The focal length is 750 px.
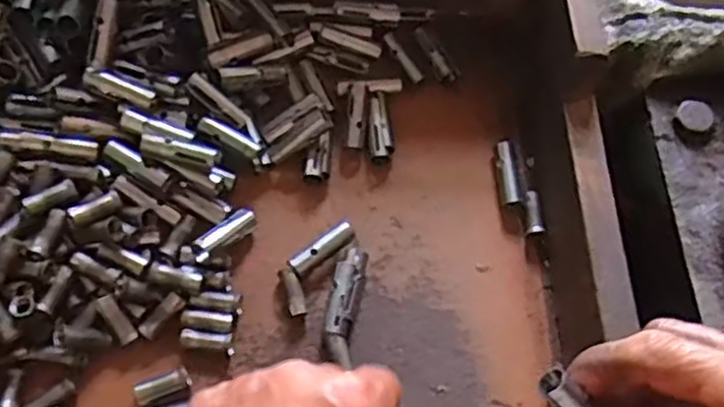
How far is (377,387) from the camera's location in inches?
10.94

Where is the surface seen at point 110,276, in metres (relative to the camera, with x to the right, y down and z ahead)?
(-0.120, 0.035, 0.356)

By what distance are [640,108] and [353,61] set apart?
162 mm

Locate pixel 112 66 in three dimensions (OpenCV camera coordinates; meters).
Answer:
(-0.129, -0.071, 0.384)

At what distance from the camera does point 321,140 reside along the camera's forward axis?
404 millimetres

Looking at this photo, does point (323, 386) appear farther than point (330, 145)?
No

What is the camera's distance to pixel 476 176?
1.350 feet

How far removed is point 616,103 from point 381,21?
0.142 meters

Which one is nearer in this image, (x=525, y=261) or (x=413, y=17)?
(x=525, y=261)

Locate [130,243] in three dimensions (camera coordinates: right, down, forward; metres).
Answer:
(-0.113, 0.019, 0.364)

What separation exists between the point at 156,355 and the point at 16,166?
0.116 meters

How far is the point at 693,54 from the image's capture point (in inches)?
15.56

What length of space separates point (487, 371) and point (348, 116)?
6.05 inches

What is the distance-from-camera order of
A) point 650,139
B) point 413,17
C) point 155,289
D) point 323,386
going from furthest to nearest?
point 413,17, point 650,139, point 155,289, point 323,386

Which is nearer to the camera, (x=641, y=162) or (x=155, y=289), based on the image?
(x=155, y=289)

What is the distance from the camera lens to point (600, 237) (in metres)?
0.343

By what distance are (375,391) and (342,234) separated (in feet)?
0.393

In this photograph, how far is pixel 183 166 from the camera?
1.229ft

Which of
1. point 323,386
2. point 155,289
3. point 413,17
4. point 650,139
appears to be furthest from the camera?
point 413,17

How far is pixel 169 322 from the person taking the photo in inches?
14.08

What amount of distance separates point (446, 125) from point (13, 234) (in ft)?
0.760

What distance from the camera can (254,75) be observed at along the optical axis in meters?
0.403

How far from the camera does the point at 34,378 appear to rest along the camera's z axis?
0.349 meters
